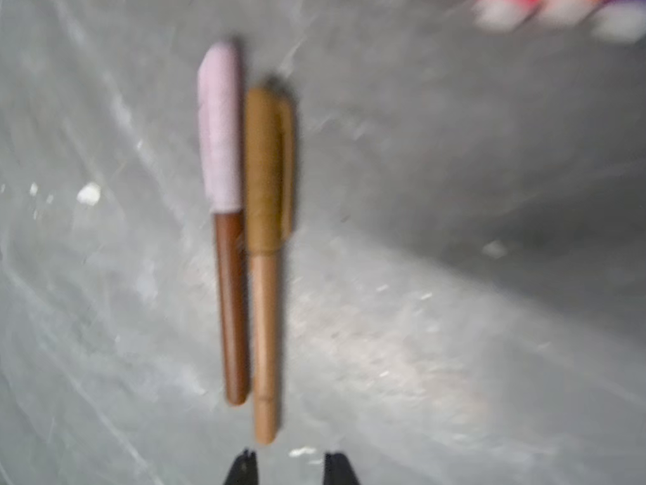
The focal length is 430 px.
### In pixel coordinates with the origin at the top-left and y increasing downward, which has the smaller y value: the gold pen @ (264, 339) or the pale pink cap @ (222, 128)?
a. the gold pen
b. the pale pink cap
b.

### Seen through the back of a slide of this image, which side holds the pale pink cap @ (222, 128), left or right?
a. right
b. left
a.

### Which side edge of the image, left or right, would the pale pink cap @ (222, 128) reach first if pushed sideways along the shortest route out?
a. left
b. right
a.

